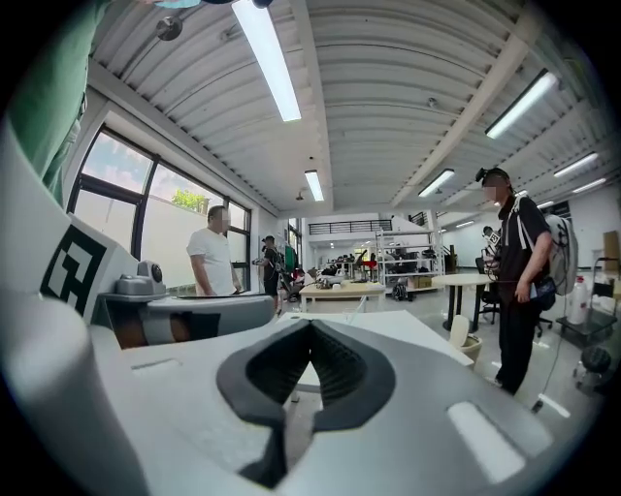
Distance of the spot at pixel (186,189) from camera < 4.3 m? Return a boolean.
True

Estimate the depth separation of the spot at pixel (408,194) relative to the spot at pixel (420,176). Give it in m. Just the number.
0.85

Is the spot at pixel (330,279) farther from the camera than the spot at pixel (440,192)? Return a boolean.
False

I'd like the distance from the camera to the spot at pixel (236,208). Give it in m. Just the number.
3.20

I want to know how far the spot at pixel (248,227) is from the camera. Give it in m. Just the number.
3.61

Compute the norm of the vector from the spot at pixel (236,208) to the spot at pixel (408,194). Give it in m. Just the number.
4.30

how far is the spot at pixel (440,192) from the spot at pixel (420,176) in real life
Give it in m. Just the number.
0.81

